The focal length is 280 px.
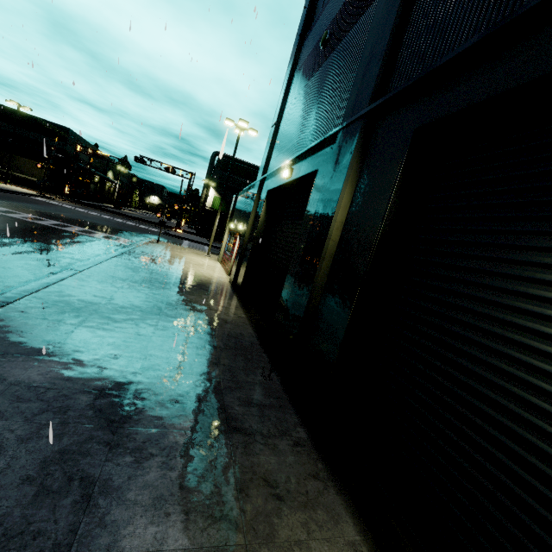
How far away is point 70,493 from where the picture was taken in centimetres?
224

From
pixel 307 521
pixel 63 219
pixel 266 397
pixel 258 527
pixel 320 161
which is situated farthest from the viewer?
pixel 63 219

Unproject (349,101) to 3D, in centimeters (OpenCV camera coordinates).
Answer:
(142, -337, 532)

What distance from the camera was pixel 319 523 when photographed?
8.55ft

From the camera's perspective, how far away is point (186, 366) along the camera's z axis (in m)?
4.68

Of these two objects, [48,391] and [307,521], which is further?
[48,391]

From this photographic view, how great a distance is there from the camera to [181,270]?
1285cm

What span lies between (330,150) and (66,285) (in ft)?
23.2

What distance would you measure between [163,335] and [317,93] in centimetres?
778

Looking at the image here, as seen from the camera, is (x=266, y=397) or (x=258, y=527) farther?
(x=266, y=397)

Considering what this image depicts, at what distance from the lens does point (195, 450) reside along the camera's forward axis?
302 cm

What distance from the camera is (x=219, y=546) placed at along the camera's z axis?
218 cm

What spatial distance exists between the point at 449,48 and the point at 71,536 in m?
6.10

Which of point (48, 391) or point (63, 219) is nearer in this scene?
point (48, 391)

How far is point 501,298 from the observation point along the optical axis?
2531 millimetres

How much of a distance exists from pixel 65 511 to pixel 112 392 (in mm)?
1536

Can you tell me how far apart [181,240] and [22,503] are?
32.2m

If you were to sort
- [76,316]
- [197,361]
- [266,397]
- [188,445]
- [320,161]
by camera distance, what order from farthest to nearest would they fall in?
[320,161]
[76,316]
[197,361]
[266,397]
[188,445]

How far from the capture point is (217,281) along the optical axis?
41.7 ft

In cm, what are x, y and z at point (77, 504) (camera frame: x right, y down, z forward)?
(-157, 180, 218)

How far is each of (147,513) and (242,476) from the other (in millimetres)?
938

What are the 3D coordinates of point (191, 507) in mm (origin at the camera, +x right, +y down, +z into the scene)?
(-741, 2019, 2406)

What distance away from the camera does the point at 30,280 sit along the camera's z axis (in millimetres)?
6922
